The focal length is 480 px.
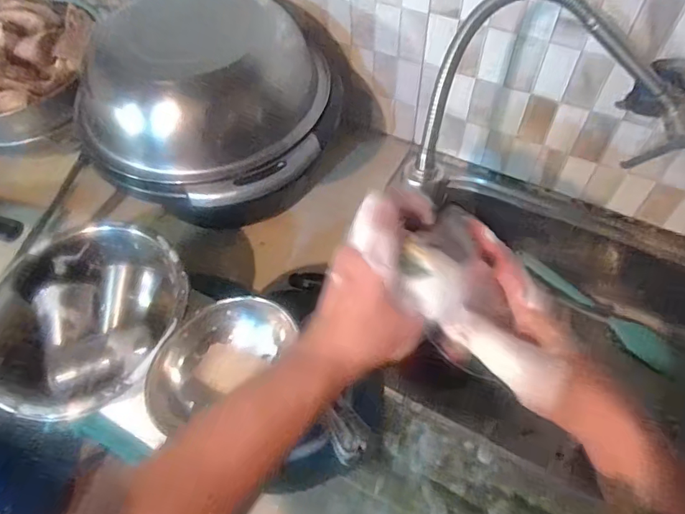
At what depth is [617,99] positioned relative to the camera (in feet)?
1.880

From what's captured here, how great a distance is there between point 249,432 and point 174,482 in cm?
5.3

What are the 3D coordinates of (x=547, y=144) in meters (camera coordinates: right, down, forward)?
(0.285, -0.158, 0.667)

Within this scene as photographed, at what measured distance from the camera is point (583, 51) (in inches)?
21.55

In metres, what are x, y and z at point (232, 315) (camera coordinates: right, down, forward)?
(-0.122, 0.063, 0.543)

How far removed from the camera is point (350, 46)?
70.3 cm

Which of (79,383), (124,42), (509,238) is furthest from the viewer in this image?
(509,238)

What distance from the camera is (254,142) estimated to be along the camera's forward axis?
2.093ft

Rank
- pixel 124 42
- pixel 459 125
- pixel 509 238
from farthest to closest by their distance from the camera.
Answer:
1. pixel 509 238
2. pixel 459 125
3. pixel 124 42

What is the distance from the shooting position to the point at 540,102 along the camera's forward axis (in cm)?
62.3

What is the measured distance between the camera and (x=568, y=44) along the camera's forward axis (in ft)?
1.807

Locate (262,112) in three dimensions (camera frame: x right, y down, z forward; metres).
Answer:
(-0.103, -0.188, 0.614)

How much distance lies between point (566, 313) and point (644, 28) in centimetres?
42.4

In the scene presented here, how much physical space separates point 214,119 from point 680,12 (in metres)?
0.518

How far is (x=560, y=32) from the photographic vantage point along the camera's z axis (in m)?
0.544

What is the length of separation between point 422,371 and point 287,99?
17.46 inches

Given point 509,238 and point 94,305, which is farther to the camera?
point 509,238

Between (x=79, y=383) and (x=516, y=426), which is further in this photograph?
(x=516, y=426)

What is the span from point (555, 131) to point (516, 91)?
0.077 meters

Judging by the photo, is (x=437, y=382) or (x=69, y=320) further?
(x=437, y=382)

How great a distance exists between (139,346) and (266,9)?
45.0 cm

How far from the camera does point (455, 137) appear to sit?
73.9 cm

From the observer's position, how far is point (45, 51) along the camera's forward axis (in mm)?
668
